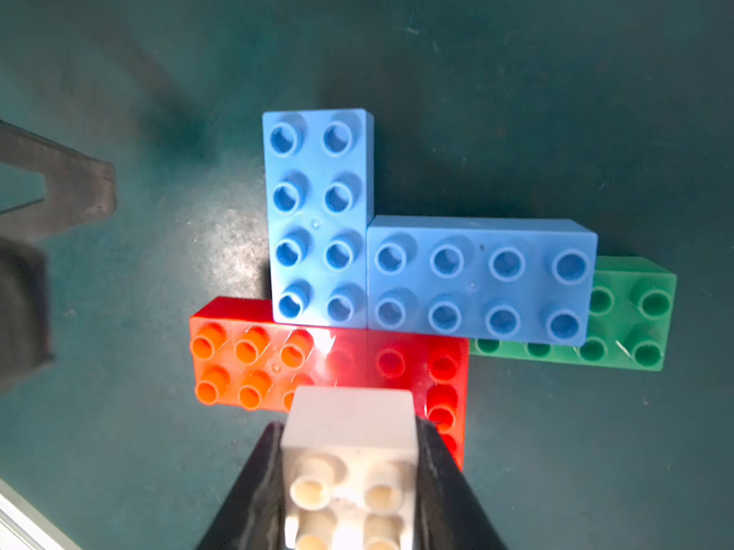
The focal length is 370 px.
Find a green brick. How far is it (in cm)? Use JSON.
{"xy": [632, 300], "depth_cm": 11.9}
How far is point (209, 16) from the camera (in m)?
0.150
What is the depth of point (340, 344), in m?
0.127
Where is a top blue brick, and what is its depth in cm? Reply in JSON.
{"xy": [497, 279], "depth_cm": 11.0}
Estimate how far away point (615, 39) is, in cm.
12.6
